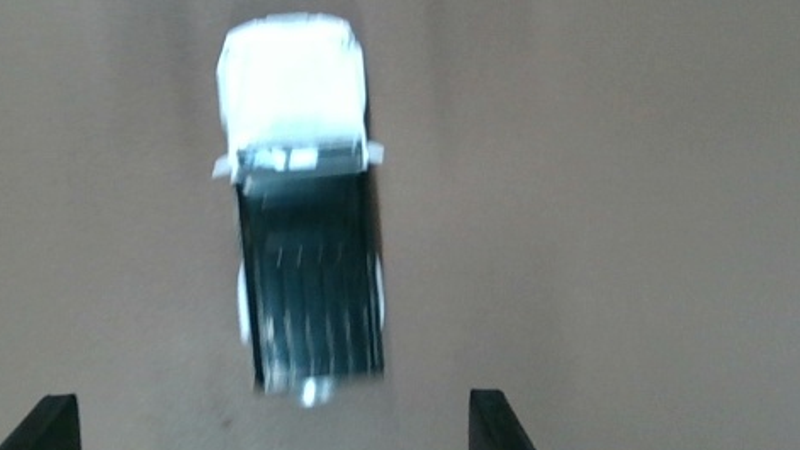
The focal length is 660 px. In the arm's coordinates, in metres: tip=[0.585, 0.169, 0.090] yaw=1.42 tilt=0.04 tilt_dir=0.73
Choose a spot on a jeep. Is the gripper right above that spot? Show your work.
Jeep: pixel (301, 236)
Where the gripper would land: (283, 318)
Offset right in the image ≈ 0.007 m
Offset up in the image ≈ 0.028 m
Image right, in the arm's axes = (cos(yaw), sin(yaw)) = (cos(1.42), sin(1.42)) = (0.150, 0.989)
Image up, in the arm's axes = (-sin(yaw), cos(yaw)) = (-0.989, 0.150)
Move = offset right × image right + offset up × image up = 0.007 × (0.150, 0.989) + 0.028 × (-0.989, 0.150) = (-0.027, 0.011) m
Target = tip + move = (0.585, 0.169) + (-0.027, 0.011) = (0.558, 0.180) m
Length of the move = √((-0.027)² + 0.011²) = 0.029 m
Lined up (within 0.02 m)? 0.029 ≥ 0.02, so no
